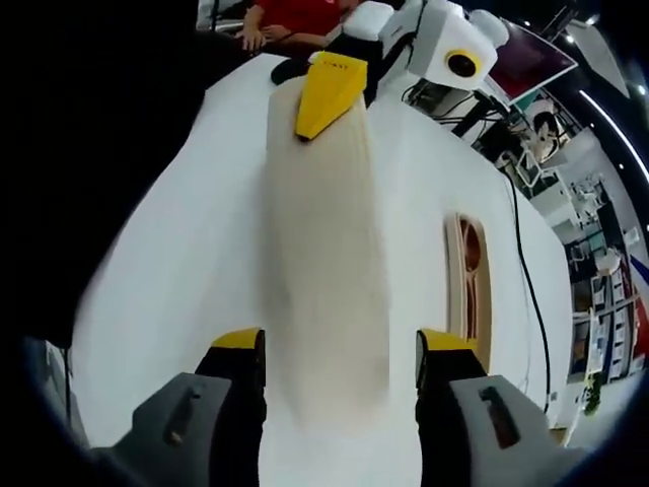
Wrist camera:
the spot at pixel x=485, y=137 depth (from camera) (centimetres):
157
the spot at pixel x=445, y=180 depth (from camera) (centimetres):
26
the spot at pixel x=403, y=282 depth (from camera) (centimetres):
18
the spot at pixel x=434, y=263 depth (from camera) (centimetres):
20
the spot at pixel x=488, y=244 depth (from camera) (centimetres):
25
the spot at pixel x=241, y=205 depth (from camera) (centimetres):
16
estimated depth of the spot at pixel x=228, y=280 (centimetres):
14
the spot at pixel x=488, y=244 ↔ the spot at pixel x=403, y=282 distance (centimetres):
18
